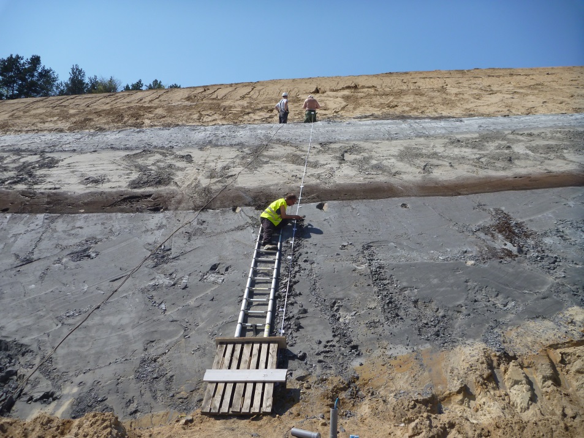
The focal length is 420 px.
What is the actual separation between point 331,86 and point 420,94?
4414 mm

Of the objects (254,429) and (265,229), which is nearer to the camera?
(254,429)

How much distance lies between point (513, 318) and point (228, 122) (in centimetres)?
1189

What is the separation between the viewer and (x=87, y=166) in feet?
41.7

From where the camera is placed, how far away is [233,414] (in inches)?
234

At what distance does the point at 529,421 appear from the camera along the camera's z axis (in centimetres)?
565

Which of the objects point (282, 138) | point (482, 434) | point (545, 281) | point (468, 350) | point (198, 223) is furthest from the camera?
point (282, 138)

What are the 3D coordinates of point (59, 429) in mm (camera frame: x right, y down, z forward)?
(-3267, 2948, 5926)

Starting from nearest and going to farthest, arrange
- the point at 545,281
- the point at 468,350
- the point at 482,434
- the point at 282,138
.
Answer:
1. the point at 482,434
2. the point at 468,350
3. the point at 545,281
4. the point at 282,138

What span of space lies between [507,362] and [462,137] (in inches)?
337

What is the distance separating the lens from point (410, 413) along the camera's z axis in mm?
5793

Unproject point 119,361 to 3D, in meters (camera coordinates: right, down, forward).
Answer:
(-2.90, 2.38, 7.08)

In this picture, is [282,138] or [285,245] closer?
[285,245]

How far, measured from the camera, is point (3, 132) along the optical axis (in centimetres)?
1653

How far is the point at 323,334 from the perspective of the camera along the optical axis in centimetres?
716

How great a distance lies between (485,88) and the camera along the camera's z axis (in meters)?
17.7

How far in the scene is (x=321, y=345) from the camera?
698cm

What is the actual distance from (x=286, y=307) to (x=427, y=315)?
249 centimetres

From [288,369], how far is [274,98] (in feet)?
46.2

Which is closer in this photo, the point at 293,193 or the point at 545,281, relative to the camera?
the point at 545,281

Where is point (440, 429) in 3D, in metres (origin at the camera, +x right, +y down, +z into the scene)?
(1.96, 2.76, 5.55)

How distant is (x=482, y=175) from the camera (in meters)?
11.3

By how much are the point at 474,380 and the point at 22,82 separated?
32749 mm
